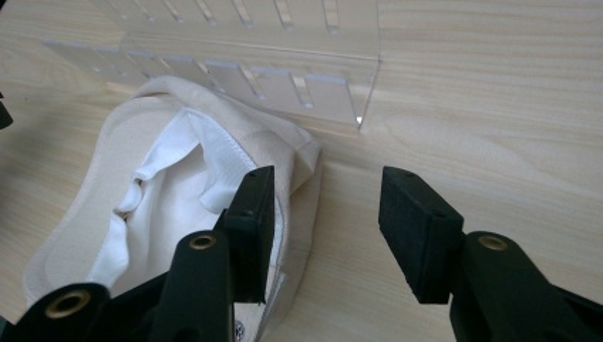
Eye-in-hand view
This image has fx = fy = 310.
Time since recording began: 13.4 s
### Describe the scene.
A black two-fingered gripper is held above a pale wood-grain surface. Beneath its left side is a cream fabric item with a white inner band, which looks like a cap or hat. Behind it is a clear plastic piece with a row of slots.

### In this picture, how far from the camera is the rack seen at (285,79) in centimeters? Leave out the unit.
20.0

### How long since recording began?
13.4 s

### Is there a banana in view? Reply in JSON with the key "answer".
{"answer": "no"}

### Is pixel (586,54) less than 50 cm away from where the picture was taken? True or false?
true

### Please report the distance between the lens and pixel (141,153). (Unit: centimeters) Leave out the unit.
26.1

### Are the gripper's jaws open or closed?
Open

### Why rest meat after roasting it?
Resting helps the meat hold on to its juices when it is cut.

